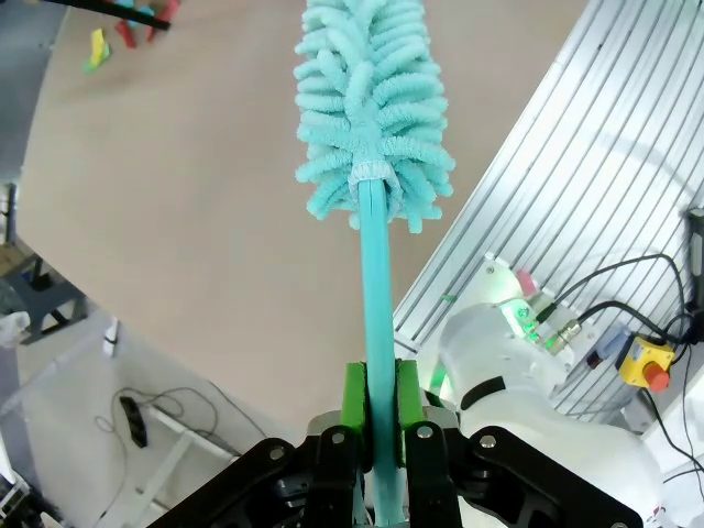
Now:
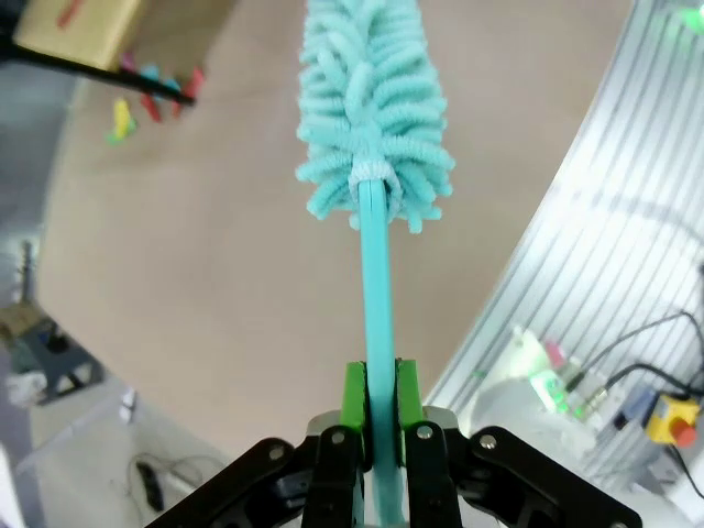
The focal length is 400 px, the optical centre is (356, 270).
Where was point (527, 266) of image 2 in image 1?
[499, 194]
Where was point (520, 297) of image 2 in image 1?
[493, 223]
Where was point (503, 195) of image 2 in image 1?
[473, 115]
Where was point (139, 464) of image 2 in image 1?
[122, 399]
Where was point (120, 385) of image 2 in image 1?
[104, 318]
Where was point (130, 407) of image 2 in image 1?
[113, 341]
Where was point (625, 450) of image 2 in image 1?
[598, 390]
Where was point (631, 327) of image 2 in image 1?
[607, 262]
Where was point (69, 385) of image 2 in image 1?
[53, 322]
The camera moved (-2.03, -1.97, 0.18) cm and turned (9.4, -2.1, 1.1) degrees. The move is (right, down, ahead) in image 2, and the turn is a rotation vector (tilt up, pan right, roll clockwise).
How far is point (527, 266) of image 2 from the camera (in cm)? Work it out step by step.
Same point in image 1: (499, 194)
Lens distortion: too large to triangulate
Estimated depth ≈ 52.8 cm
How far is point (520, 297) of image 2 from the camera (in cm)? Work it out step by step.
Same point in image 1: (493, 223)
Lens distortion: too large to triangulate
Estimated depth ≈ 53.6 cm
